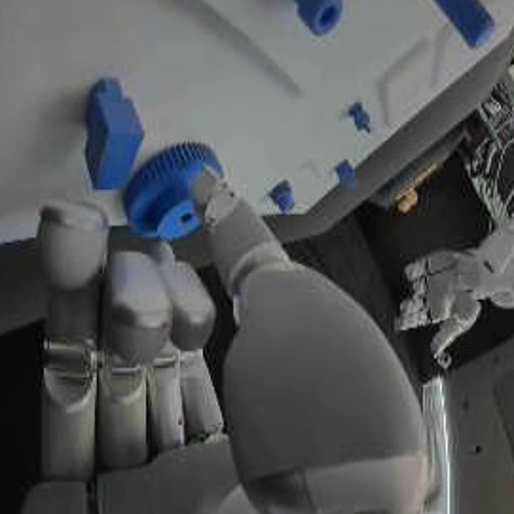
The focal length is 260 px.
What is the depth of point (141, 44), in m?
0.069
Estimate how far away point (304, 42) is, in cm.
9.6
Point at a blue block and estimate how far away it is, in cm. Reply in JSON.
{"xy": [112, 131], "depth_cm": 6.3}
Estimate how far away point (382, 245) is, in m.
2.529
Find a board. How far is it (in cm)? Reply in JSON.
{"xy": [217, 10], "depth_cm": 6.7}
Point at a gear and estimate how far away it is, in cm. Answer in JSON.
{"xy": [171, 188], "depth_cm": 12.7}
